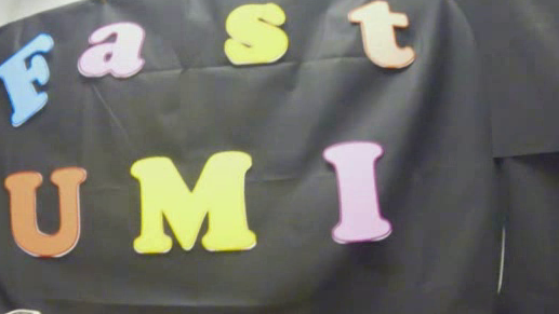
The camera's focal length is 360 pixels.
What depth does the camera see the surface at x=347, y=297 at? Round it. 86 cm
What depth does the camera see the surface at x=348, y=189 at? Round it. 92 cm
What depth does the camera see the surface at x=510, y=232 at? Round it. 80 cm
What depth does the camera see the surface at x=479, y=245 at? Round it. 85 cm
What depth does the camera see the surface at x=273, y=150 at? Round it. 95 cm
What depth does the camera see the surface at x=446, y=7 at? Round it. 106 cm
